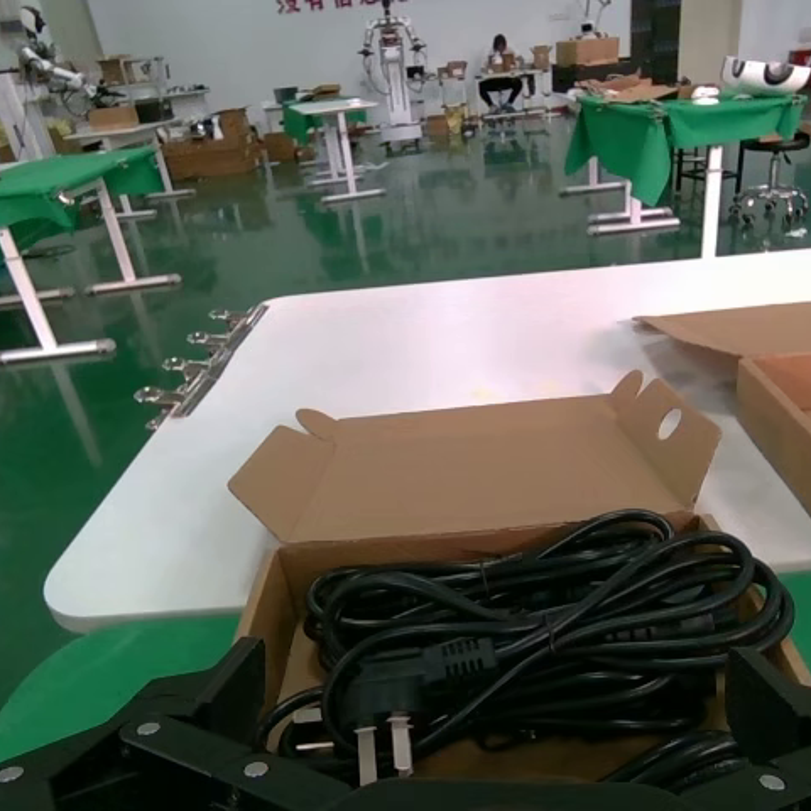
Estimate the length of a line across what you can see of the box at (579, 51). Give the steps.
True size: about 41.4 cm
Edges: (556, 51), (619, 51)
Apparent size = 619 - 556 = 63 px
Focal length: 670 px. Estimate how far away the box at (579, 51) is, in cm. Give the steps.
Depth = focal length * true size / apparent size = 670 * 41.4 / 63 = 440.3 cm
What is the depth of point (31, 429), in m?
2.376
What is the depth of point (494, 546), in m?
0.378
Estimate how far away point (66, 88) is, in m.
5.102
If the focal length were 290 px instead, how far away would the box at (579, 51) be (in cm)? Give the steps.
Depth = focal length * true size / apparent size = 290 * 41.4 / 63 = 190.6 cm
